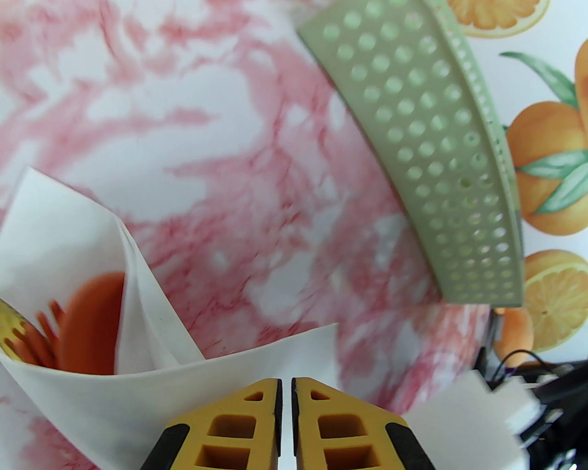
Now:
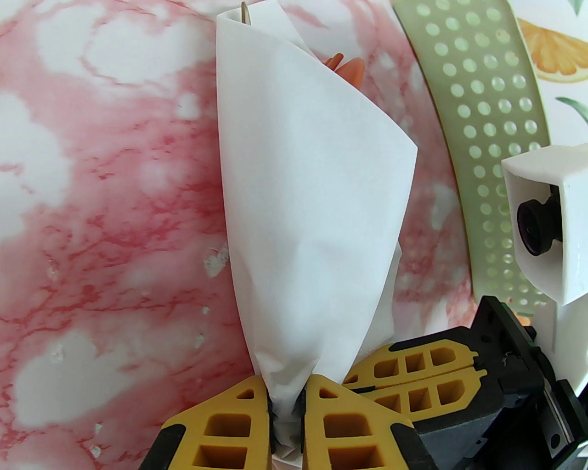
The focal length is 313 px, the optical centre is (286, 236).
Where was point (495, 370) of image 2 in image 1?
moved
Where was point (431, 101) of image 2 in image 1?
[358, 130]
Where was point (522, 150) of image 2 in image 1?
[465, 164]
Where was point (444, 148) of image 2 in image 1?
[381, 176]
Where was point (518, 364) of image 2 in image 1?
moved
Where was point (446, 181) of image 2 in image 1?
[388, 210]
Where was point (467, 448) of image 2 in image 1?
out of view
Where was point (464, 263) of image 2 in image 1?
[426, 275]
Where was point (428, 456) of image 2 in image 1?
on the gripper
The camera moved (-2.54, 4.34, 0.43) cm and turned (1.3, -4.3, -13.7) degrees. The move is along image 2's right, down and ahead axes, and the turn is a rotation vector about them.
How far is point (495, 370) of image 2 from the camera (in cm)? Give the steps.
Same point in image 1: it moved, so can't triangulate
Estimated depth ~ 8.2 cm
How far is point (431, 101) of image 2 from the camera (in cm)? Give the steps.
Same point in image 1: (358, 130)
Lens distortion: too large to triangulate
Estimated depth ~ 18.1 cm
